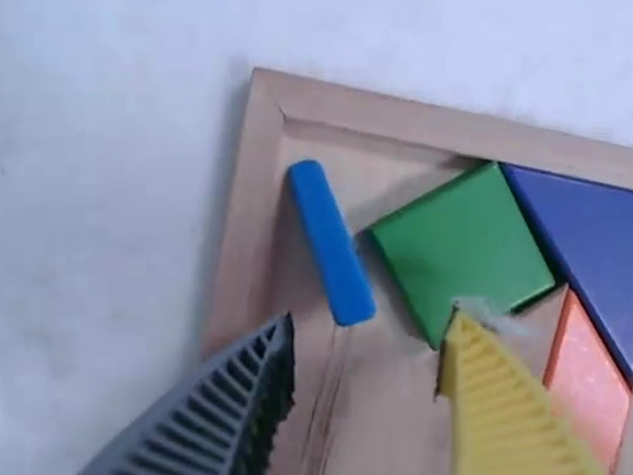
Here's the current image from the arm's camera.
> So how far is the spot at pixel (341, 224) from the shared wooden tray at (240, 185)? In centimetres, please.
2.8 centimeters
> Depth to the shared wooden tray at (240, 185), please. In centimetres, please.
13.8 centimeters
> What is the distance between the green square at (461, 249) and the blue triangle at (600, 249), measured point to point? In centimetres, please.
3.5 centimeters
> What is the distance between the camera and the green square at (461, 249)? In centimetres, please.
13.8 centimeters
> depth of the spot at pixel (466, 106)
In centimetres, please.
14.5 centimeters
> What is the direct line distance between the spot at pixel (613, 372) and the spot at pixel (566, 132)? In centimetres, please.
6.2 centimeters
> Note to self: check how much farther the spot at pixel (613, 372) is from the camera than the spot at pixel (360, 303). In centimetres, please.
2.7 centimeters
